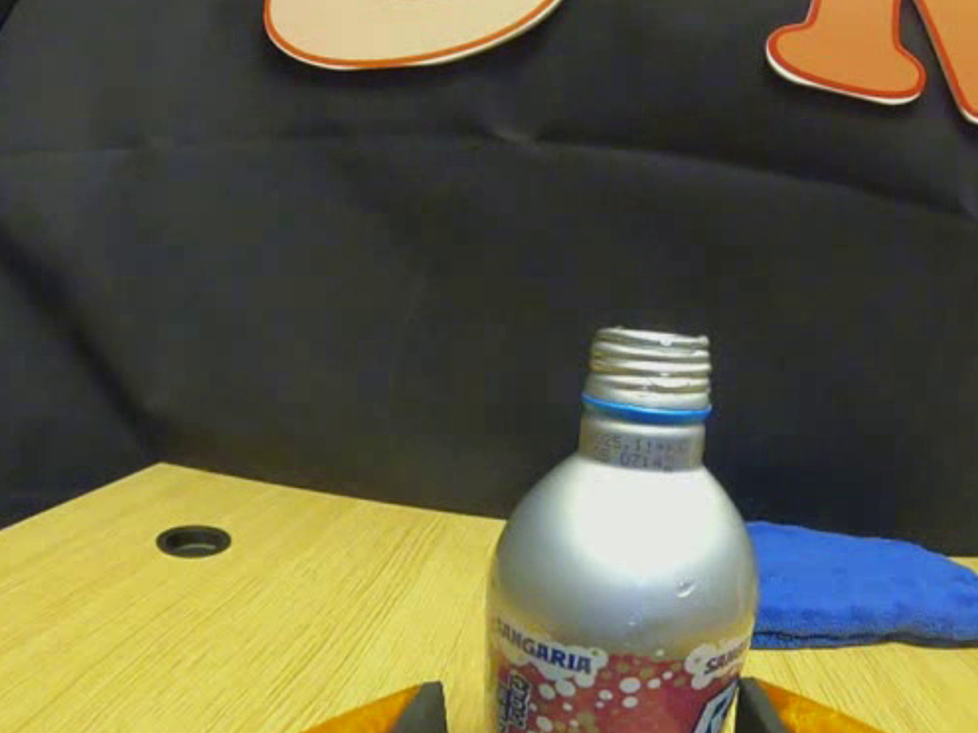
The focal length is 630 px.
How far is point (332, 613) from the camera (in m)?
0.310
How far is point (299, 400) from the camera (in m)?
0.431
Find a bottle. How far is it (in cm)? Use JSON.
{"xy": [619, 633], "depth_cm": 10.8}
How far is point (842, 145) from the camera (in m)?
0.349
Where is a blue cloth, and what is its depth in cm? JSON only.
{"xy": [846, 589], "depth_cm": 34.6}
